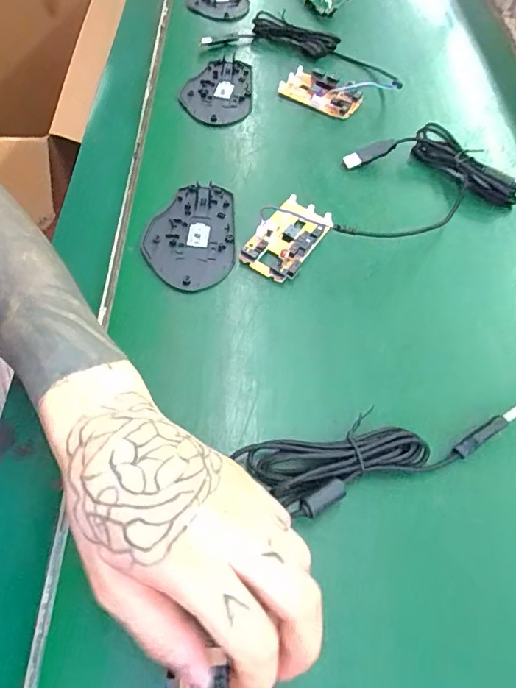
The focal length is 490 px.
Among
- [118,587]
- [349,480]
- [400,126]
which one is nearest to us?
[118,587]

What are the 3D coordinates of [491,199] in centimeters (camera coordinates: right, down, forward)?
(20.3, -12.8, 44.5)

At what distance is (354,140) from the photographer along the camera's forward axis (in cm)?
46.8

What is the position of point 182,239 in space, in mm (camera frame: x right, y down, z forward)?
(-62, -85, 385)

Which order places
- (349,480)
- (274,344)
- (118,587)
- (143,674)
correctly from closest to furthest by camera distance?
(118,587)
(143,674)
(349,480)
(274,344)

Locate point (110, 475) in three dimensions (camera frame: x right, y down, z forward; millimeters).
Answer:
(-65, 57, 210)

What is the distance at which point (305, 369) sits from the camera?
343 millimetres

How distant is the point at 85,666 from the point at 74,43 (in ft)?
3.244

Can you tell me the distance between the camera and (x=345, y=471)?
0.967 ft

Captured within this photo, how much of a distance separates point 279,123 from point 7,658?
466mm

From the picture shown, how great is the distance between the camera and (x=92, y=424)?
0.727 ft

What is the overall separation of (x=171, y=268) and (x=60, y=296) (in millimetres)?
116

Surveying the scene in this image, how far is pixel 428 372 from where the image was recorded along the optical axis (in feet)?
1.175

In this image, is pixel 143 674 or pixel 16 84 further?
pixel 16 84

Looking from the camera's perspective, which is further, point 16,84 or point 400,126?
point 16,84

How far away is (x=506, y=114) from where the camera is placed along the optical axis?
521 millimetres

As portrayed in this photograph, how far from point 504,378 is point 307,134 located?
280mm

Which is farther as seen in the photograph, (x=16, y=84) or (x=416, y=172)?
(x=16, y=84)

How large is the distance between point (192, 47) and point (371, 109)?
235 mm

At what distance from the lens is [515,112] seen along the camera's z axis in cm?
52.2

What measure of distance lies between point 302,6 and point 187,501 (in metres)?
0.653

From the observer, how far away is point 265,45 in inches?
21.81

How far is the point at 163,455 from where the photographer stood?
8.67 inches
